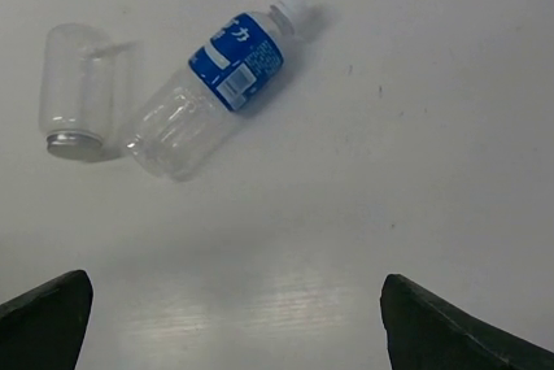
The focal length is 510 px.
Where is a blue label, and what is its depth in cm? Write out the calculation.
Location: (239, 59)
Opposite edges: (210, 88), (267, 35)
Apparent span = √((267 − 210)² + (88 − 35)²) = 78 px
Physical span ≈ 6.6 cm
Distance = focal length × physical span / apparent span = 510 × 6.6 / 78 = 43.2 cm
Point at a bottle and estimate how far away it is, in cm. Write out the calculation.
Location: (191, 114)
Opposite edges: (143, 165), (303, 1)
Apparent span = √((303 − 143)² + (165 − 1)²) = 229 px
Physical span ≈ 22.1 cm
Distance = focal length × physical span / apparent span = 510 × 22.1 / 229 = 49.2 cm
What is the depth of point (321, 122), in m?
0.457
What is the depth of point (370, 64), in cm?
44.9
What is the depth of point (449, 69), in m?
0.424
